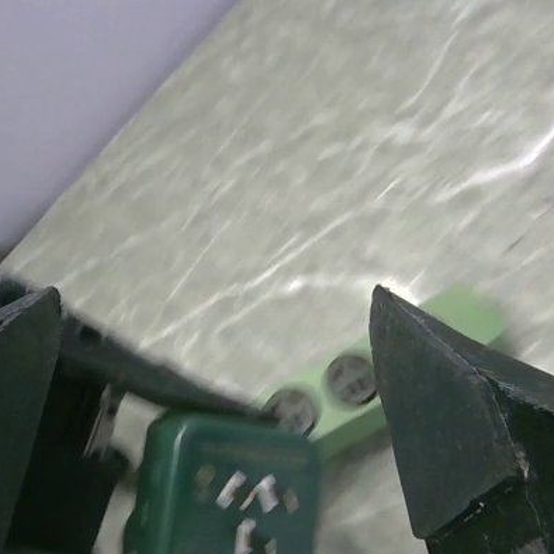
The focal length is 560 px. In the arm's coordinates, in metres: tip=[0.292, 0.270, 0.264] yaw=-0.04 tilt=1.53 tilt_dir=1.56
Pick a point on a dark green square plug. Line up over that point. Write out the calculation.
Dark green square plug: pixel (228, 490)
Spot straight below the gripper: (463, 485)
Error right in the image: about -0.035 m
Error up in the image: about -0.032 m
Image right, in the arm's axes = (cos(yaw), sin(yaw)) = (cos(-0.04), sin(-0.04)) = (0.999, -0.040)
Image up, in the arm's axes = (-sin(yaw), cos(yaw)) = (0.040, 0.999)
Move = error right * image right + error up * image up = -0.035 * (0.999, -0.040) + (-0.032) * (0.040, 0.999) = (-0.036, -0.031) m
Target = tip + move = (0.292, 0.270) + (-0.036, -0.031) = (0.256, 0.239) m
Length of the move = sqrt((-0.036)^2 + (-0.031)^2) = 0.048 m
Lined up before moving (within 0.02 m)? 0.048 >= 0.02, so no
